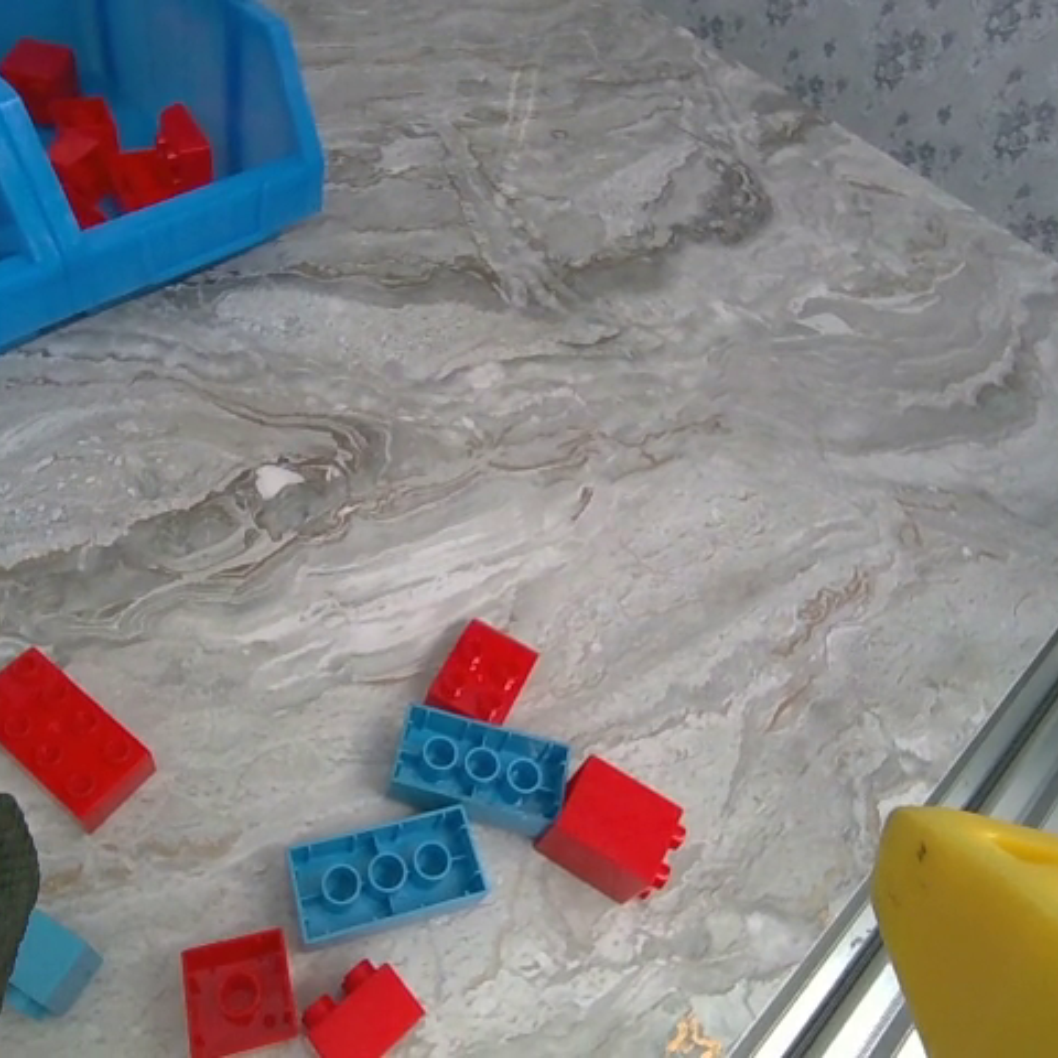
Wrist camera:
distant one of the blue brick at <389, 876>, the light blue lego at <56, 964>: The blue brick
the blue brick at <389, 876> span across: 1.3 inches
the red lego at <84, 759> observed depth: 11.8 inches
